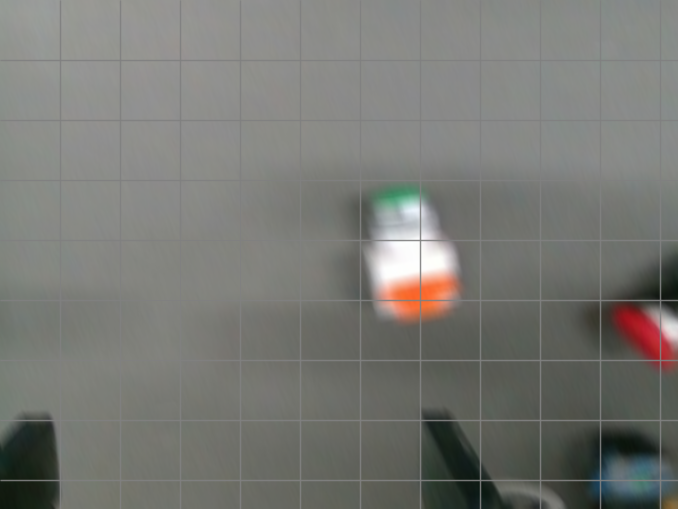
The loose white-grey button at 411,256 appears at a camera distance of 13 in.
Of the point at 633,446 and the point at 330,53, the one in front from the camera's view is the point at 330,53.
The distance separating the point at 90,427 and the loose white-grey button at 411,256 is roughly 8 in.
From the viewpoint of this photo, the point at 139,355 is 14 in away.
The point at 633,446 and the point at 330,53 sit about 11 in from each other.
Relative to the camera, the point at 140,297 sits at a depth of 13 in.
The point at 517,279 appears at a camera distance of 14 in.
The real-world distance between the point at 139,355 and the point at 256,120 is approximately 6 in.
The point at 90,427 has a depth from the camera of 14 in.
